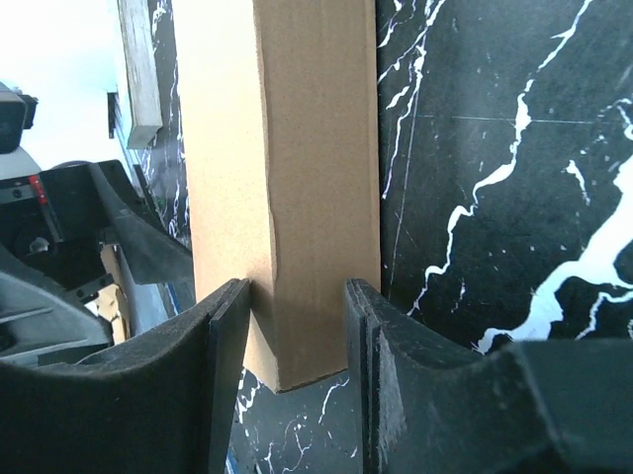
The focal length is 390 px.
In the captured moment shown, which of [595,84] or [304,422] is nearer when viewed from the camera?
[595,84]

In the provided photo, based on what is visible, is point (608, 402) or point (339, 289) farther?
point (339, 289)

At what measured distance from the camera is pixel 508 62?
10.8 centimetres

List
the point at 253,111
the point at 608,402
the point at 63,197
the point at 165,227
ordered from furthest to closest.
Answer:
the point at 165,227 > the point at 63,197 > the point at 253,111 > the point at 608,402

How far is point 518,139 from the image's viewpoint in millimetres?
109

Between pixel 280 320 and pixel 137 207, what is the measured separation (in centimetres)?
20.9

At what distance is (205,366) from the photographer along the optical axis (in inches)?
3.74

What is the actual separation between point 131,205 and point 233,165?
7.12 inches

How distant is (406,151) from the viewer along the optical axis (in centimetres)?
14.4

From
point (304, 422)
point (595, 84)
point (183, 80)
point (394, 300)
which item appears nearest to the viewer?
point (595, 84)

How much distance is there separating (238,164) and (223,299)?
54 mm

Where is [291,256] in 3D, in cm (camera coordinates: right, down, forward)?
(-0.9, 0.5, 13.7)

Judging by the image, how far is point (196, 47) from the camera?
0.558 feet

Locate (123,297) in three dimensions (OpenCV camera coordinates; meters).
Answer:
(-0.435, 0.128, 0.867)

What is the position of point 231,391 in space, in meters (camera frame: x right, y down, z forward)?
(-0.026, 0.046, 0.117)

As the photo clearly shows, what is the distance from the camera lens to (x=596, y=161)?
0.09m

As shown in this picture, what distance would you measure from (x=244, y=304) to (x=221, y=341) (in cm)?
3.5

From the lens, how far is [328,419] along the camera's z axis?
0.701 feet

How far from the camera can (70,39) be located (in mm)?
622

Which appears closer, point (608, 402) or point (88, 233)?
point (608, 402)

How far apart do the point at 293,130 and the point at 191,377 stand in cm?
8.5

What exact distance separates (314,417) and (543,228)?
17.4cm

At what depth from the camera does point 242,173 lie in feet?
0.47
